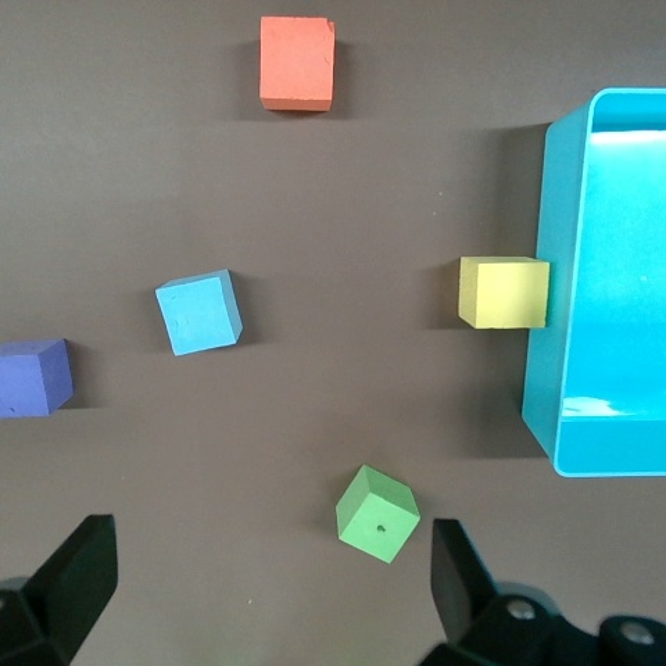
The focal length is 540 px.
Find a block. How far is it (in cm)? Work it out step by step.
Pixel: (376, 512)
Edge pixels: (355, 546), (398, 481)
Size in pixels = √((398 - 355)² + (546 - 481)²) = 78 px
Physical size ≈ 8.2 cm
Distance = focal length · physical size / size in pixels = 540 · 8.2 / 78 = 56.8 cm
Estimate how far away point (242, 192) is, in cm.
51.4
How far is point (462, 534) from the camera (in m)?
0.134
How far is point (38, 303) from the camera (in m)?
0.538
